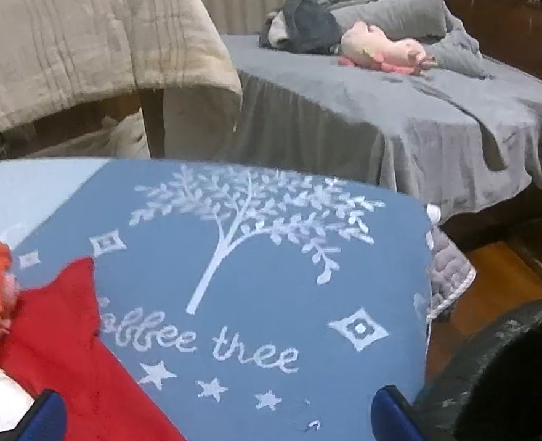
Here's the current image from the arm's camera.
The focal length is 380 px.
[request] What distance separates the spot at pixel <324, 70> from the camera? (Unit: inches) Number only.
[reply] 41.3
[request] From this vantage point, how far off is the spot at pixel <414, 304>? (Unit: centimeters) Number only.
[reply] 22.0
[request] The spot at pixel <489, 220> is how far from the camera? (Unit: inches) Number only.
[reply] 41.1
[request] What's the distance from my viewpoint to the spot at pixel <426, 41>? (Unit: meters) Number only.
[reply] 1.376
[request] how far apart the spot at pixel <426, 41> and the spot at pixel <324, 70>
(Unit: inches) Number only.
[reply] 26.8
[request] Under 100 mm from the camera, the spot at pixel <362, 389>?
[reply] No.
